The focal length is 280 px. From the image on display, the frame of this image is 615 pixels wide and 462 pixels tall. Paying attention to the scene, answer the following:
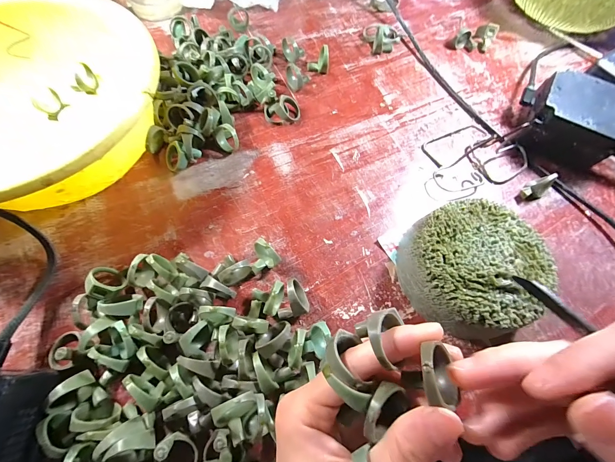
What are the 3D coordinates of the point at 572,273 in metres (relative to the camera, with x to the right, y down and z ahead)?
(0.240, 0.039, 0.253)

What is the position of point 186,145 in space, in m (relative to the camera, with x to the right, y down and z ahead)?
(-0.114, -0.080, 0.262)

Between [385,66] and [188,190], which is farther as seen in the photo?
[385,66]

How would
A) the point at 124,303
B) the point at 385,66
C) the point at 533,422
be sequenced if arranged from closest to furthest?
the point at 533,422, the point at 124,303, the point at 385,66

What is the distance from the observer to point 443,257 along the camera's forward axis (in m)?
0.207

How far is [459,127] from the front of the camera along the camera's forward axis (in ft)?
1.032

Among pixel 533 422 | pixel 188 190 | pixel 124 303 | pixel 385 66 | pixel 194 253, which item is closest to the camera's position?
pixel 533 422

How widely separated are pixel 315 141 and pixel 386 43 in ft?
0.608

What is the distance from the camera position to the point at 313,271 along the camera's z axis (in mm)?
244

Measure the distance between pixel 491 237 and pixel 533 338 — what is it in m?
0.095

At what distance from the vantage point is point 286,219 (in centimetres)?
26.3

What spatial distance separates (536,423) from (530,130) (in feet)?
0.935

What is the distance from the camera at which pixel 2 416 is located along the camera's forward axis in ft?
0.527

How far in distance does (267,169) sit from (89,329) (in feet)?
0.635

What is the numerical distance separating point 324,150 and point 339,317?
0.558 ft

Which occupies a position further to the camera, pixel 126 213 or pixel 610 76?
pixel 610 76

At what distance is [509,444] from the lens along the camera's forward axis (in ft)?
0.368

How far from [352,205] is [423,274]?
94 mm

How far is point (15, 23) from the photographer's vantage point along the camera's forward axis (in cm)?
27.2

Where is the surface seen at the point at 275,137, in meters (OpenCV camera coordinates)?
(-0.034, -0.101, 0.301)

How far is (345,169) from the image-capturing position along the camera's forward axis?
28.8 cm

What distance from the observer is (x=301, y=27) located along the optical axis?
1.232ft

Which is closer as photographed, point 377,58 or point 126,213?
point 126,213
